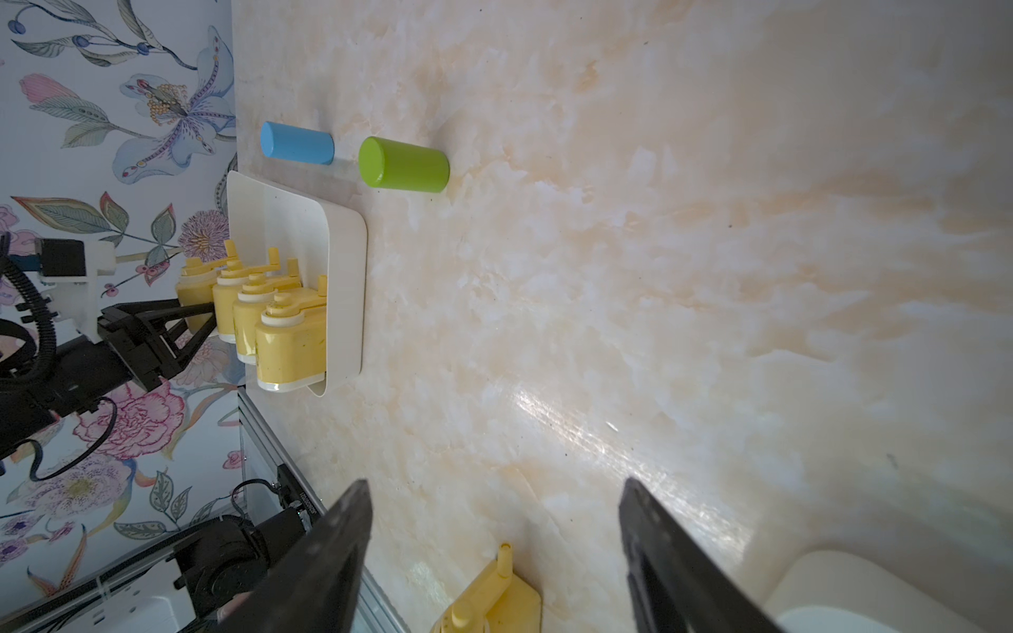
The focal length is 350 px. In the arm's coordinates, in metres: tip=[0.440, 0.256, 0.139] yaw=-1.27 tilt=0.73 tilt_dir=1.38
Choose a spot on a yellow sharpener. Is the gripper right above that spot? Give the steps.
Yellow sharpener: pixel (497, 605)
Going straight down, the gripper lands at: (640, 378)
Gap right in the picture ≈ -0.078 m
Gap up in the picture ≈ -0.162 m
Picture right, in the arm's axes = (cos(yaw), sin(yaw)) = (cos(-1.27), sin(-1.27)) = (0.296, -0.955)
Picture up, in the arm's axes = (-sin(yaw), cos(yaw)) = (0.955, 0.296)
Move = gap right · picture right + gap up · picture up = -0.078 · (0.296, -0.955) + (-0.162) · (0.955, 0.296) = (-0.178, 0.027) m
New position = tip + move = (0.440, 0.256) + (-0.178, 0.027) = (0.262, 0.283) m
Length of the move = √((-0.178)² + 0.027²) = 0.180 m
Lined up (within 0.02 m)? 0.180 ≥ 0.02, so no
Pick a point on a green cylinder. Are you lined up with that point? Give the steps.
Green cylinder: pixel (395, 165)
Going straight down, the gripper lands at: (640, 378)
Gap right in the picture ≈ -0.145 m
Gap up in the picture ≈ 0.114 m
Picture right, in the arm's axes = (cos(yaw), sin(yaw)) = (cos(-1.27), sin(-1.27)) = (0.296, -0.955)
Picture up, in the arm's axes = (-sin(yaw), cos(yaw)) = (0.955, 0.296)
Move = gap right · picture right + gap up · picture up = -0.145 · (0.296, -0.955) + 0.114 · (0.955, 0.296) = (0.066, 0.172) m
New position = tip + move = (0.440, 0.256) + (0.066, 0.172) = (0.506, 0.428) m
Length of the move = √(0.066² + 0.172²) = 0.184 m
Lined up (within 0.02 m)? 0.184 ≥ 0.02, so no
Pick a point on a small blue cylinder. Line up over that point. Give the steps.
Small blue cylinder: pixel (290, 143)
Going straight down, the gripper lands at: (640, 378)
Gap right in the picture ≈ -0.308 m
Gap up in the picture ≈ 0.153 m
Picture right, in the arm's axes = (cos(yaw), sin(yaw)) = (cos(-1.27), sin(-1.27)) = (0.296, -0.955)
Picture up, in the arm's axes = (-sin(yaw), cos(yaw)) = (0.955, 0.296)
Move = gap right · picture right + gap up · picture up = -0.308 · (0.296, -0.955) + 0.153 · (0.955, 0.296) = (0.055, 0.339) m
New position = tip + move = (0.440, 0.256) + (0.055, 0.339) = (0.495, 0.595) m
Length of the move = √(0.055² + 0.339²) = 0.343 m
Lined up already (within 0.02 m)? 0.343 ≥ 0.02, so no
